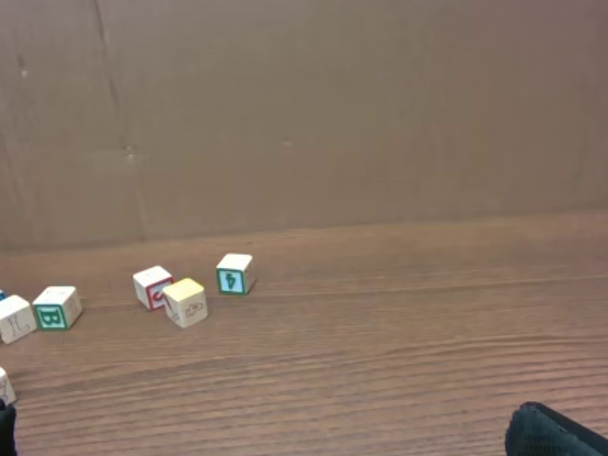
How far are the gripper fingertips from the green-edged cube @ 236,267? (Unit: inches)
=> 15.6 inches
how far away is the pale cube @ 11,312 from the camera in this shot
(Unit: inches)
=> 17.7 inches
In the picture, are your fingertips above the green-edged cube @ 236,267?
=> no
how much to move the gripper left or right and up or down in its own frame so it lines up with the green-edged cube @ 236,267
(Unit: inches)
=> 1.6 inches to the left, 6.0 inches down
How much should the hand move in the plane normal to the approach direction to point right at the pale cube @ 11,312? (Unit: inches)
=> 9.6 inches to the left, 6.8 inches down
